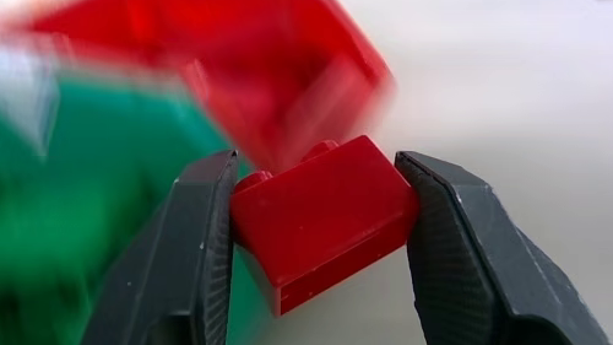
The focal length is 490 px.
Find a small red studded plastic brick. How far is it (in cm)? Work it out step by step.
Position in the image: (315, 222)
Edges: (250, 253), (401, 176)
Size in the image = √((401 − 250)² + (253 − 176)²) = 169 px
Physical size ≈ 3.1 cm
Distance = focal length × physical size / size in the image = 490 × 3.1 / 169 = 9.0 cm
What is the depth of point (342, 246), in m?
0.08
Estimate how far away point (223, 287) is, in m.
0.07
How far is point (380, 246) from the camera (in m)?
0.09
